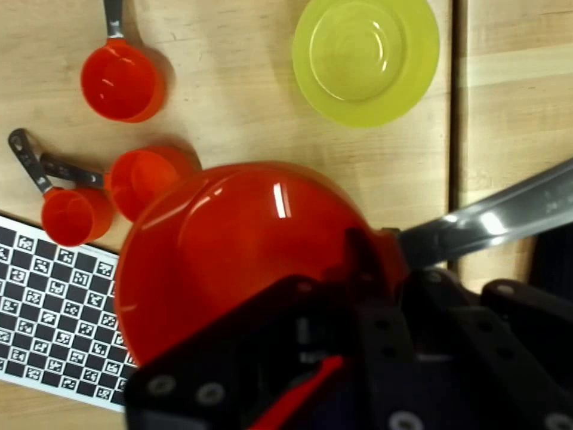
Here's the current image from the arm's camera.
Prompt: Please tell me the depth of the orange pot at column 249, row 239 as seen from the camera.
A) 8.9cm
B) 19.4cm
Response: B) 19.4cm

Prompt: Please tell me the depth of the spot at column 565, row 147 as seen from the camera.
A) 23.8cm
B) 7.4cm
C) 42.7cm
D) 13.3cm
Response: C) 42.7cm

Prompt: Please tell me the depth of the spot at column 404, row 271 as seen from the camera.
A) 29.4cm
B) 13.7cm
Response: B) 13.7cm

